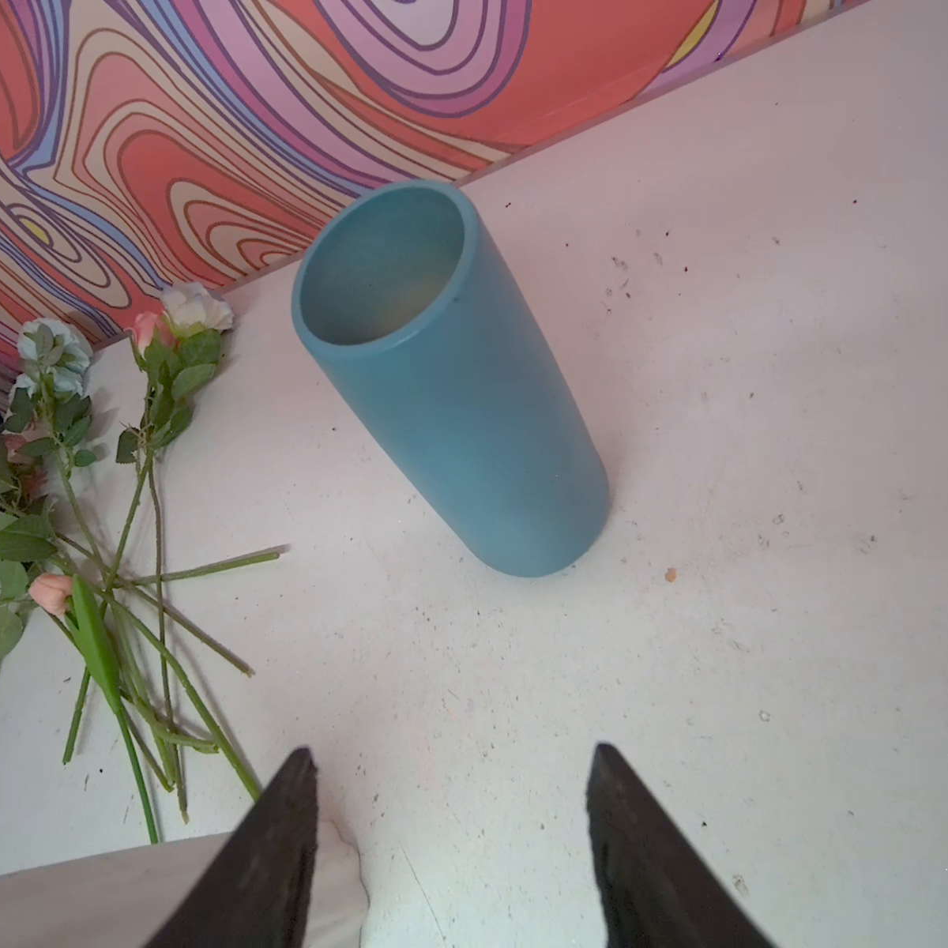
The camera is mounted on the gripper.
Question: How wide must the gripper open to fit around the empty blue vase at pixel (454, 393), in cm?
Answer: 7.6 cm.

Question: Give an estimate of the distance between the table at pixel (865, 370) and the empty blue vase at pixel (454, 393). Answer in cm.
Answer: 27.3 cm.

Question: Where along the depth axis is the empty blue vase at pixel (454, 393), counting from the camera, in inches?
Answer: 7.3 in.

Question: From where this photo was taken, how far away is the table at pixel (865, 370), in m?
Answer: 0.309 m.

